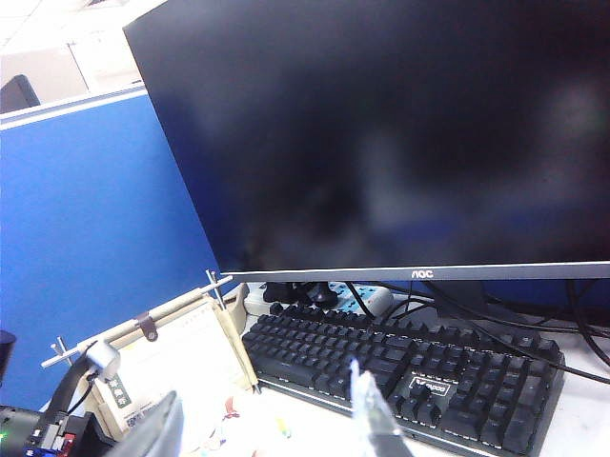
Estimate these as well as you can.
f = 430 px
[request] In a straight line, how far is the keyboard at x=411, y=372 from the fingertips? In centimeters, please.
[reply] 41.8 cm
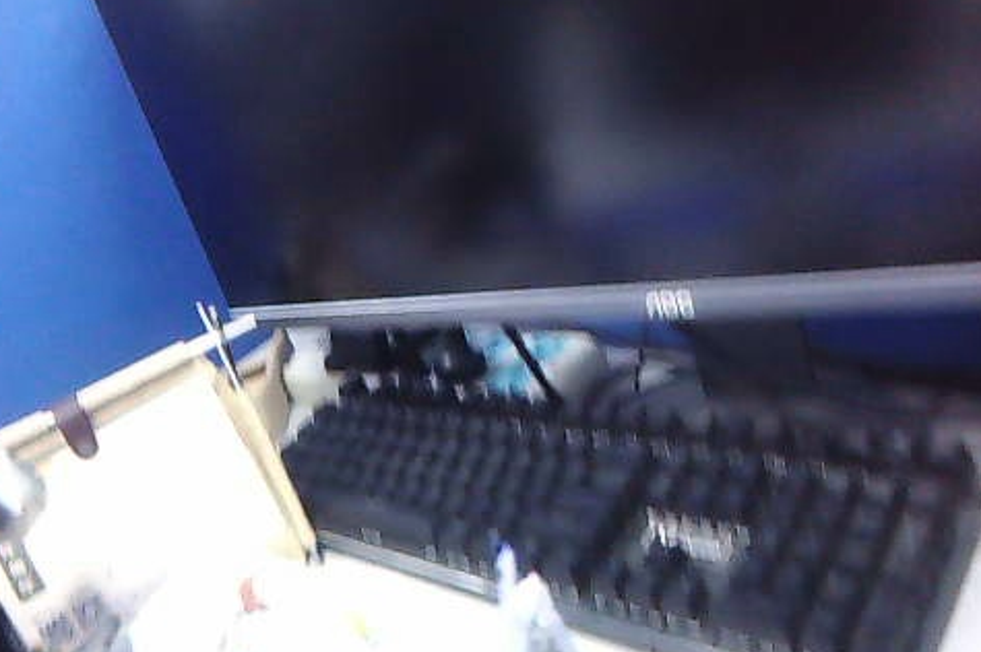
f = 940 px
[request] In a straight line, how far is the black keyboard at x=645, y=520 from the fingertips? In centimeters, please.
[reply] 40.7 cm
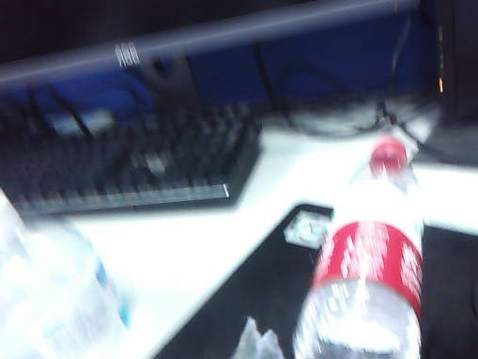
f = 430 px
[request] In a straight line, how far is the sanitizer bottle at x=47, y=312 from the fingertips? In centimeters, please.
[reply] 21.3 cm
